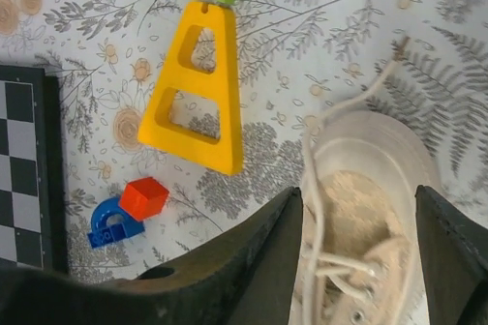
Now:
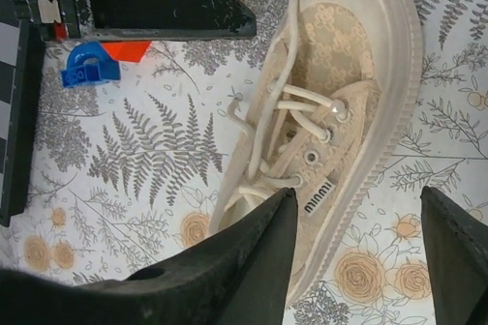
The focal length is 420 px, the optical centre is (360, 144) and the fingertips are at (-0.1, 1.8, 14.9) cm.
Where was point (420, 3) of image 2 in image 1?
[427, 136]
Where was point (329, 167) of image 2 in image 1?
[375, 321]
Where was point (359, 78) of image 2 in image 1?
[387, 233]
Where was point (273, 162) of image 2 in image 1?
out of view
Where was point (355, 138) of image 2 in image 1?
[394, 289]
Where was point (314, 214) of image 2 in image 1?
out of view
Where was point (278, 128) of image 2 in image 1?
[320, 294]
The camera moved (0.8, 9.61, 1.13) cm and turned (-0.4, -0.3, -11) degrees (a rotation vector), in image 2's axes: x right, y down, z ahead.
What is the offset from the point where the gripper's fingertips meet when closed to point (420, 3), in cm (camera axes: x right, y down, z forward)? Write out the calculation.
Same point in image 1: (427, 136)
Lens distortion: small
Corrected for the turn = (427, 136) rotated by (0.4, 0.3, 11) degrees = (430, 146)
Shift in y = 146 - 3 = 143 px
Pixels from centre = 146 - 144 = 2 px
Depth = (focal length · move down - pixels from centre · move ahead) / shift = (420 · 9.61 - 2 · 1.13) / 143 = (4036.2 - 2.26) / 143 = 4033.94 / 143 = 28.2 cm
Right of the camera = (x - centre x) · depth / focal length = (420 - 360) · 28.2 / 420 = 4.0 cm
Down from the camera = (y - centre y) · depth / focal length = (3 - 144) · 28.2 / 420 = -9.5 cm
From the fingertips = (right, down, depth) - fingertips = (4.0, -9.5, 28.2) - (-0.1, 1.8, 14.9) = (4.1, -11.3, 13.3) cm
If I closed now, would that point be between the fingertips? no
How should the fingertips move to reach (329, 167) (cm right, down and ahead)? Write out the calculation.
Same point in image 1: (375, 321)
Lens distortion: small
Corrected for the turn = (375, 321) rotated by (0.4, 0.3, 11) degrees = (343, 317)
Shift in y = 317 - 167 = 150 px
Pixels from centre = 317 - 144 = 173 px
Depth = (focal length · move down - pixels from centre · move ahead) / shift = (420 · 9.61 - 173 · 1.13) / 150 = (4036.2 - 195.49) / 150 = 3840.71 / 150 = 25.6 cm
Right of the camera = (x - centre x) · depth / focal length = (329 - 360) · 25.6 / 420 = -1.9 cm
Down from the camera = (y - centre y) · depth / focal length = (167 - 144) · 25.6 / 420 = 1.4 cm
From the fingertips = (right, down, depth) - fingertips = (-1.9, 1.4, 25.6) - (-0.1, 1.8, 14.9) = (-1.8, -0.4, 10.7) cm
If I closed now, would that point be between the fingertips? no
